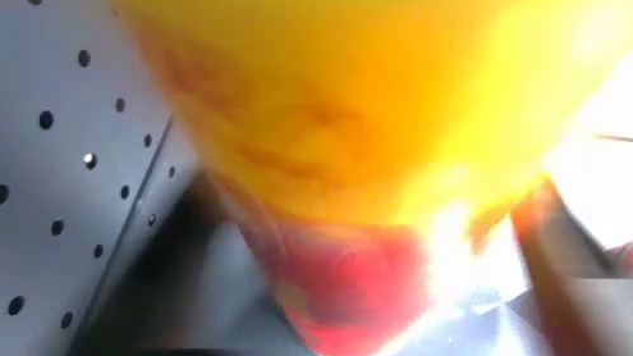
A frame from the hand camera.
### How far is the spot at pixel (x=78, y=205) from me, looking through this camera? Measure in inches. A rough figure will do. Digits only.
6

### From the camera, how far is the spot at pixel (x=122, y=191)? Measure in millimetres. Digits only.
177

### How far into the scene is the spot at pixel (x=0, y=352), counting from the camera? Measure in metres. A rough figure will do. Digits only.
0.12

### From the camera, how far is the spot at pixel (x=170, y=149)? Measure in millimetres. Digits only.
212

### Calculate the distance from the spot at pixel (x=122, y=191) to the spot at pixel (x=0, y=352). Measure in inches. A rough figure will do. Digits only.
3

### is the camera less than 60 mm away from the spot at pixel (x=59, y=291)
No

